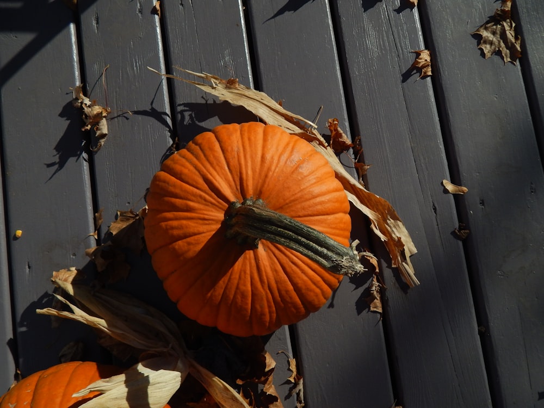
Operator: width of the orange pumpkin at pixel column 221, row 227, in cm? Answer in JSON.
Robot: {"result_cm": 26.2}
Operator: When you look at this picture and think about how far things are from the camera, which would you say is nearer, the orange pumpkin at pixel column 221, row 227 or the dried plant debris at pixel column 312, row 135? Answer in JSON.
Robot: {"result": "orange pumpkin"}
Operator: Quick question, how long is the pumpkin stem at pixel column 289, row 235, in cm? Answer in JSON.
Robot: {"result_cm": 16.7}
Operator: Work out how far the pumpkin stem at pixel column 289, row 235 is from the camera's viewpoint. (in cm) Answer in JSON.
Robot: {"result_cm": 61.1}
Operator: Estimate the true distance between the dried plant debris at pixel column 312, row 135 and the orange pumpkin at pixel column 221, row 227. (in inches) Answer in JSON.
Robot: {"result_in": 9.0}
